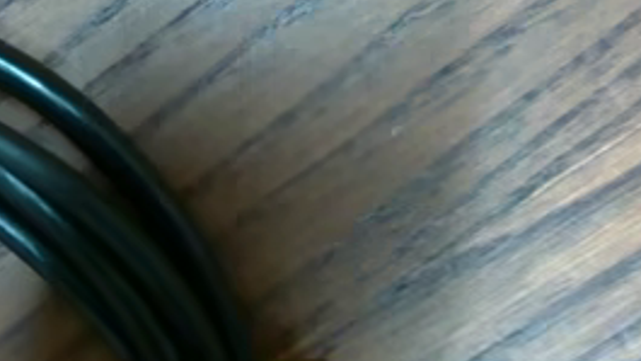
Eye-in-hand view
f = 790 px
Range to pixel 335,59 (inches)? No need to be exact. 4 inches.
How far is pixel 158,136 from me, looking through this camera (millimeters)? I'd say 93 millimeters.
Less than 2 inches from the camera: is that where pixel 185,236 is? no
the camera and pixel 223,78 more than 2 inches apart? yes
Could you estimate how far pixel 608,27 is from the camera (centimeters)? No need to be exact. That's 10 centimeters.
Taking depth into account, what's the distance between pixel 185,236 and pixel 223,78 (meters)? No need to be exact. 0.02 meters or so.
